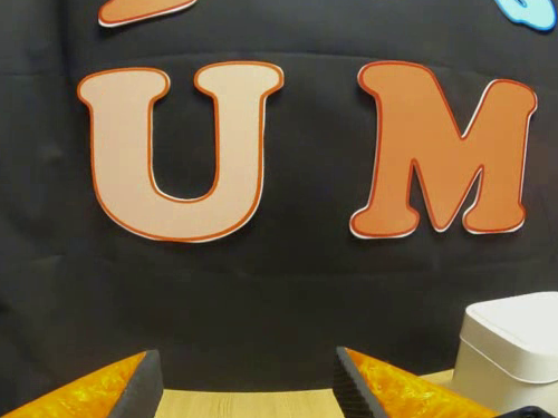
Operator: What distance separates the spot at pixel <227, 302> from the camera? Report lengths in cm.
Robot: 58.4
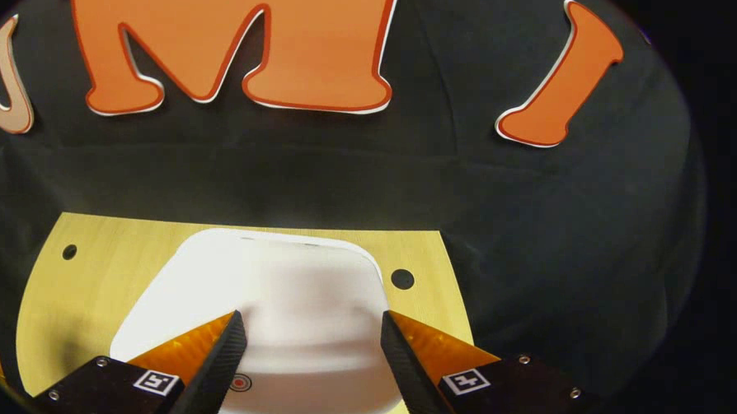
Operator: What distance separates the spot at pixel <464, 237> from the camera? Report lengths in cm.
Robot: 63.4
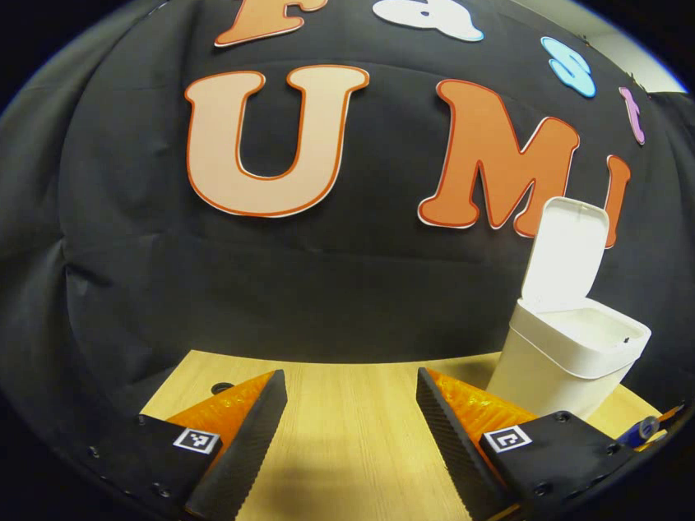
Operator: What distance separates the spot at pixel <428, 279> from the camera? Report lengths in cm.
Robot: 50.3
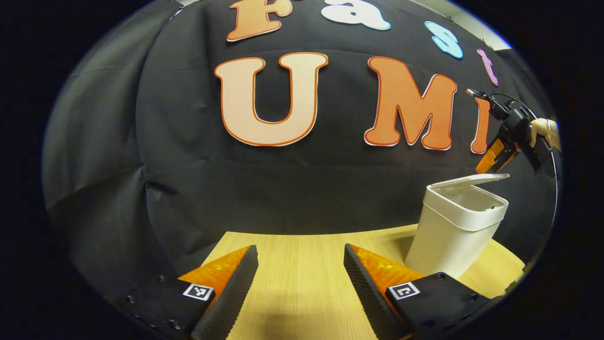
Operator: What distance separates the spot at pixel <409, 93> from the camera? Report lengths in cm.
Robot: 40.6
